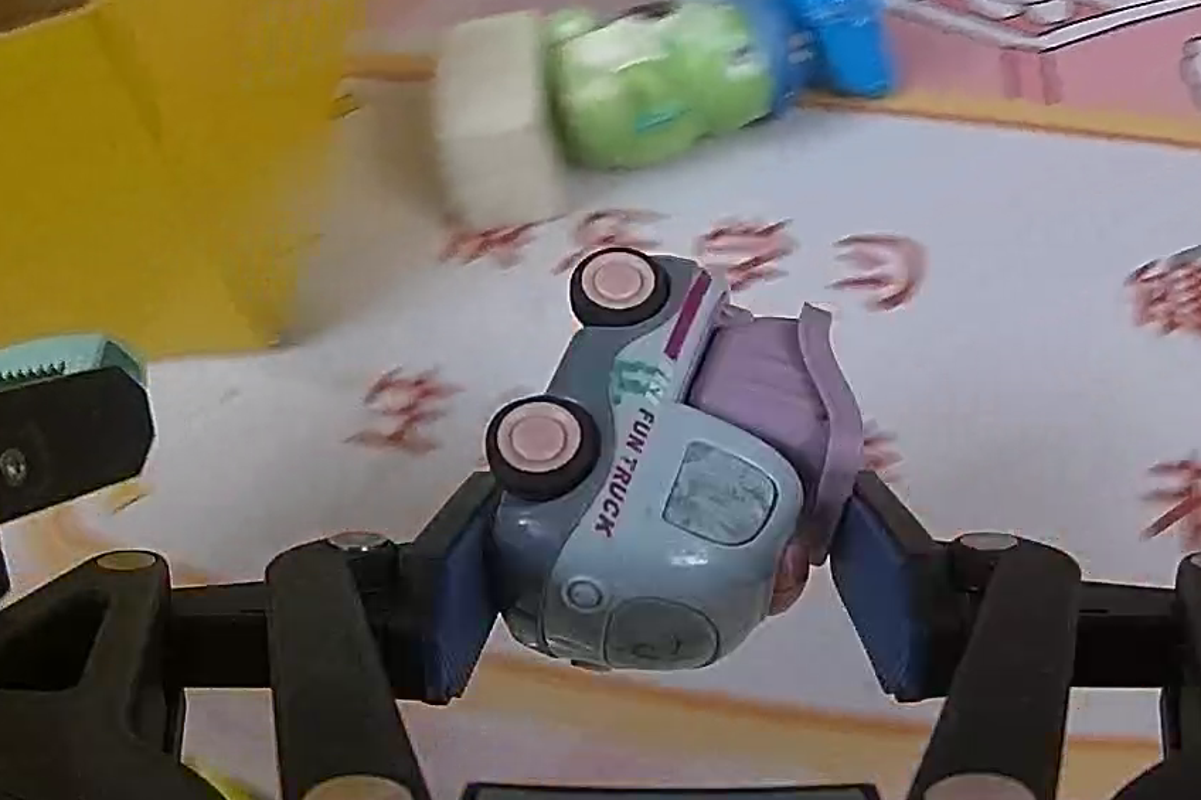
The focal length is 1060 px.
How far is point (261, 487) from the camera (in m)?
0.256
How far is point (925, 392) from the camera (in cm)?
25.9
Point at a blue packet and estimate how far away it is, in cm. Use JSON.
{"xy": [829, 4], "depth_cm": 30.7}
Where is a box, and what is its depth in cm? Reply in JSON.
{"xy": [0, 142], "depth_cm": 22.4}
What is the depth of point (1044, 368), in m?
0.260
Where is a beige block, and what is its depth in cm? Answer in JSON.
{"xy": [496, 122], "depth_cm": 28.3}
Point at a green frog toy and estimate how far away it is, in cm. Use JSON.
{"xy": [666, 84], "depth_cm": 29.9}
